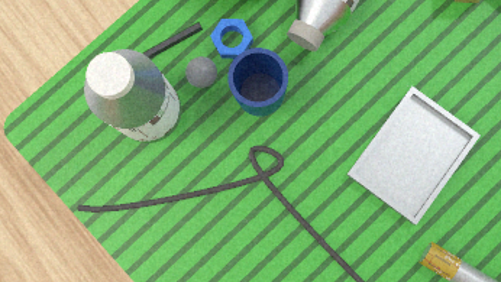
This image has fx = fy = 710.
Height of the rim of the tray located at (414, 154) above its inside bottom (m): 0.008
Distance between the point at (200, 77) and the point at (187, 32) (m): 0.050
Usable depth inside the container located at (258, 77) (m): 0.063
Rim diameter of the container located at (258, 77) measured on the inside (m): 0.040
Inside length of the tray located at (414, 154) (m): 0.087
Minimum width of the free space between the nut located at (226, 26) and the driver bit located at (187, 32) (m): 0.012
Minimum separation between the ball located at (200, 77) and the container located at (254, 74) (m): 0.018
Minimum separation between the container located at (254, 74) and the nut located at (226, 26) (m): 0.012
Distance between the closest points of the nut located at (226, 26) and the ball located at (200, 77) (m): 0.009
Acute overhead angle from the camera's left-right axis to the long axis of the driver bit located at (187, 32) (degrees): 30
